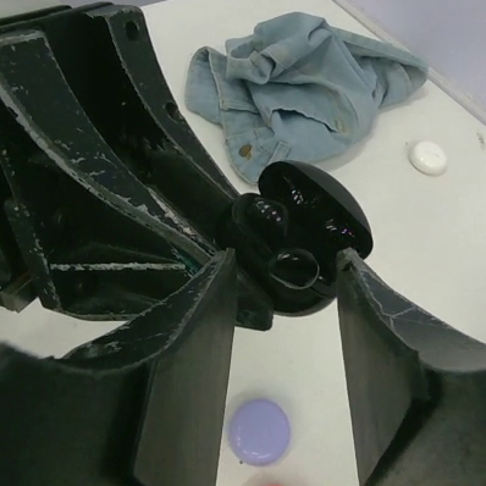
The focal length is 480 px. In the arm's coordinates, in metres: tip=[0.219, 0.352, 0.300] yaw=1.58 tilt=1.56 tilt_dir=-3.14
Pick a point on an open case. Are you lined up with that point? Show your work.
Open case: at (324, 210)
Where the gripper would land if lowered straight down: (281, 273)
Error right in the image ~ 0.013 m
Error up in the image ~ 0.021 m
Image right, in the arm's axes = (cos(yaw), sin(yaw)) = (cos(1.58), sin(1.58)) = (-0.009, 1.000)
Image up, in the arm's axes = (-sin(yaw), cos(yaw)) = (-1.000, -0.009)
Move = error right * image right + error up * image up = 0.013 * (-0.009, 1.000) + 0.021 * (-1.000, -0.009) = (-0.021, 0.013) m
Goal = tip + move = (0.219, 0.352) + (-0.021, 0.013) = (0.198, 0.365) m
Distance to move = sqrt((-0.021)**2 + 0.013**2) = 0.025 m
Lined up (within 0.02 m)? 0.025 >= 0.02, so no
